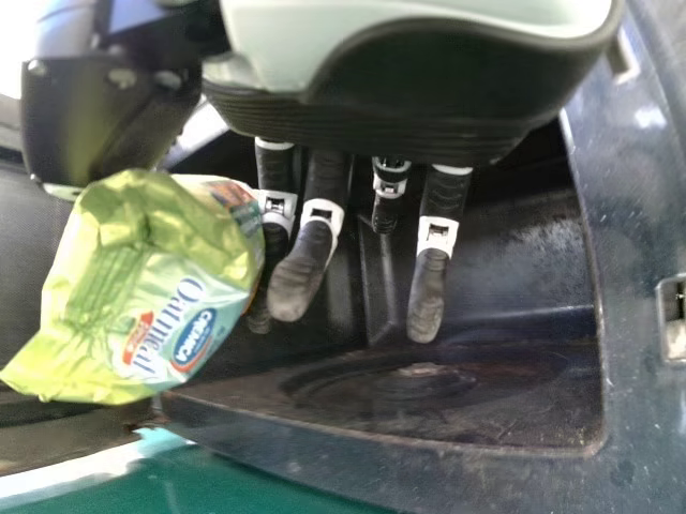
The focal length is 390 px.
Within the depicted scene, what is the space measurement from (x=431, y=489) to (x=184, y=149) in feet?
0.811

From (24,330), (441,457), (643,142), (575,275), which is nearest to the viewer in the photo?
(643,142)

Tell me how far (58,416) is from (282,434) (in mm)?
156

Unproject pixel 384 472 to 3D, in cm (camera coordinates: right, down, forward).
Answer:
(1.1, 10.1, 14.5)

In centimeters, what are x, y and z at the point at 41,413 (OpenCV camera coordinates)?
(-19.9, 11.5, 17.7)

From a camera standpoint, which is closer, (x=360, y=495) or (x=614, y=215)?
(x=614, y=215)

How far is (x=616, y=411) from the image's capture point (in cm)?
9.9

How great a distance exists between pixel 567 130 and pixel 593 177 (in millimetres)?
21

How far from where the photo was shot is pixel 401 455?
0.142 metres

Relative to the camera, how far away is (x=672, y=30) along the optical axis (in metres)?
0.074

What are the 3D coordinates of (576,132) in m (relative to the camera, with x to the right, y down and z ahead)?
(0.075, -0.034, 0.120)

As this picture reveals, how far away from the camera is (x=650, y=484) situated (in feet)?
0.260

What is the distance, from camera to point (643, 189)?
0.313 feet

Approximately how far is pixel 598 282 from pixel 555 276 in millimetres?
262

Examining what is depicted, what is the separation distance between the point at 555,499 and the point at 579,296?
27.6 cm

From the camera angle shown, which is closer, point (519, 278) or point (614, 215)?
point (614, 215)

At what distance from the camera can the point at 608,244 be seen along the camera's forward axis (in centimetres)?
10.9

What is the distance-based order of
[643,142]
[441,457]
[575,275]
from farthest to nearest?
[575,275] → [441,457] → [643,142]

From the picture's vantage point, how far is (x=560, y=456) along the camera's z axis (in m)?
0.104

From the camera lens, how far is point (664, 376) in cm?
8.5

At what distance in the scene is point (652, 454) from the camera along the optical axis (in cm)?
8.2

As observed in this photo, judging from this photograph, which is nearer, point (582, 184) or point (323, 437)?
point (582, 184)
